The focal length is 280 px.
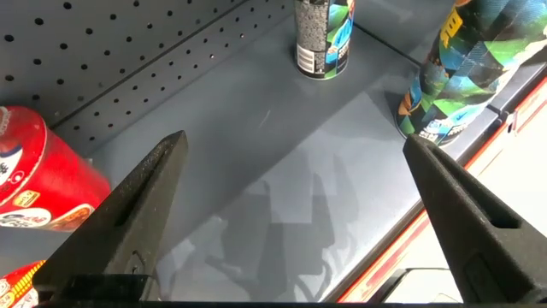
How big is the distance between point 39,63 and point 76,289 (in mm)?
245

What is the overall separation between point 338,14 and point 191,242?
0.829ft

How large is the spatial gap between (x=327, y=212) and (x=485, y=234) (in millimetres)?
185

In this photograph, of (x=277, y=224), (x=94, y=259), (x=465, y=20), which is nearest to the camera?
(x=94, y=259)

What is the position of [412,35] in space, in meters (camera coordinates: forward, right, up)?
(0.371, 0.186, 0.164)

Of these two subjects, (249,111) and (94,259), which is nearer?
(94,259)

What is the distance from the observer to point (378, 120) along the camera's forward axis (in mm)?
303

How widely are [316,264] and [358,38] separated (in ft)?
0.921

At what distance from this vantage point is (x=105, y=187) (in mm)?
289

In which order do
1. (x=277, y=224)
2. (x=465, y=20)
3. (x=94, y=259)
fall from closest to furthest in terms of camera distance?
(x=94, y=259) → (x=465, y=20) → (x=277, y=224)

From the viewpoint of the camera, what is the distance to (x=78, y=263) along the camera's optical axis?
2.64 inches

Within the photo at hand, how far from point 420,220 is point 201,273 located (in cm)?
20.4

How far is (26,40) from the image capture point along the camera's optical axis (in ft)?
0.683

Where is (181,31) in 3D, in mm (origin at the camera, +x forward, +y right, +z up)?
(289, -95, 132)

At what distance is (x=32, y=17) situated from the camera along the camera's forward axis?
0.660 feet

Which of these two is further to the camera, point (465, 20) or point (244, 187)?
point (244, 187)

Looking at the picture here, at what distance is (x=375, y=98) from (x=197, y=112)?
7.91 inches

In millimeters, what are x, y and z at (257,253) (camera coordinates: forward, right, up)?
(247, -14, -85)

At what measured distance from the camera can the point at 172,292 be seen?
0.771 ft

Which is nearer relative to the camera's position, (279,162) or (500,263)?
(500,263)

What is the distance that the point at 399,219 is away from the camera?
0.259m

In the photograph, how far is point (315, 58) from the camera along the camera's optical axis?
0.992ft

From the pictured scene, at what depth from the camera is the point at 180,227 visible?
25.9 cm
